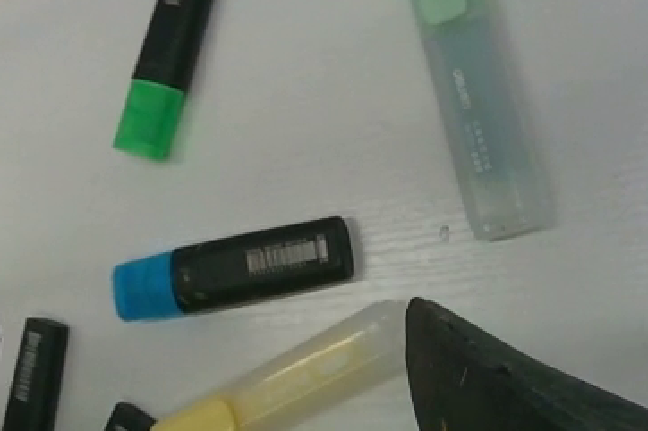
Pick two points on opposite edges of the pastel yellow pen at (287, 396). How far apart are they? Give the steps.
Actual size ≈ 2.4 cm
Edge pixels: (269, 362), (301, 420)
Size in pixels = √((301 − 269)² + (420 − 362)²) = 66 px
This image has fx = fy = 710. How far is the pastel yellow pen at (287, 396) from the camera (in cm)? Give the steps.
Distance = focal length × actual size ÷ size in pixels = 710 × 2.4 ÷ 66 = 25.8 cm
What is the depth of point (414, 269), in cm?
25.1
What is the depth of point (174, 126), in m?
0.308
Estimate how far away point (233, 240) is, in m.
0.279
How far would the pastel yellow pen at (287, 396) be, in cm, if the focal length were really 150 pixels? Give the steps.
Distance = focal length × actual size ÷ size in pixels = 150 × 2.4 ÷ 66 = 5.5 cm
